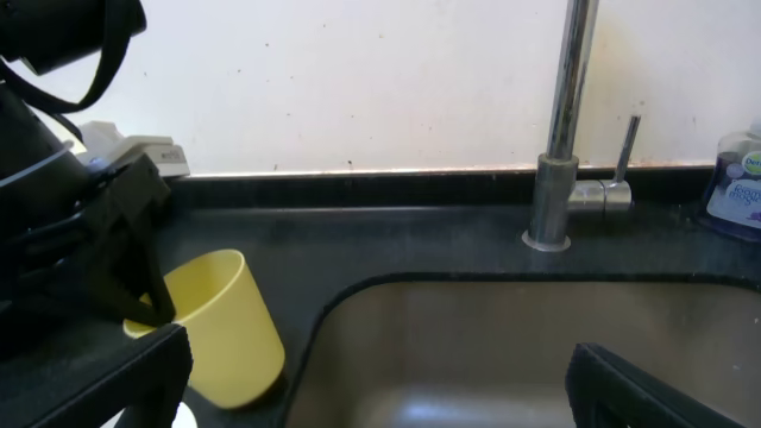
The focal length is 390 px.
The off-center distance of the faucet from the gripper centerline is 174 millimetres right.
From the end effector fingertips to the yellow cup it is 169 millimetres.
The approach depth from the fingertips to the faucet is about 274 millimetres.
